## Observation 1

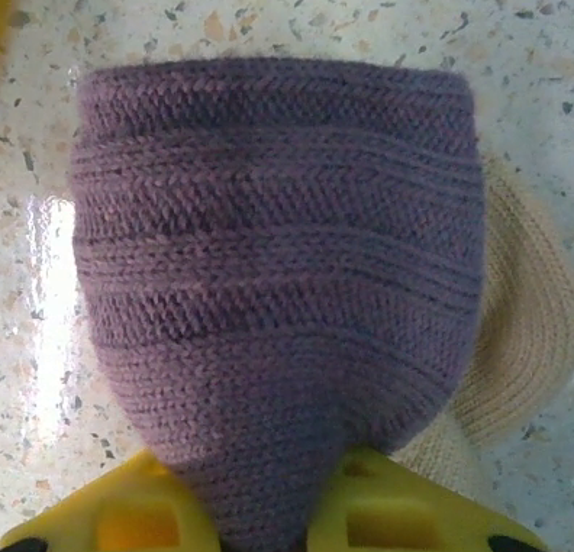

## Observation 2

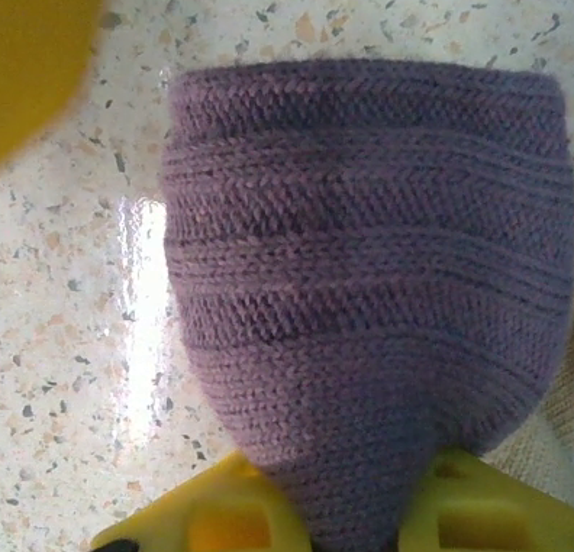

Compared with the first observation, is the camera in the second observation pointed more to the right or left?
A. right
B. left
B

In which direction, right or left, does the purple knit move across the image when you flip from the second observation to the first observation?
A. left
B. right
A

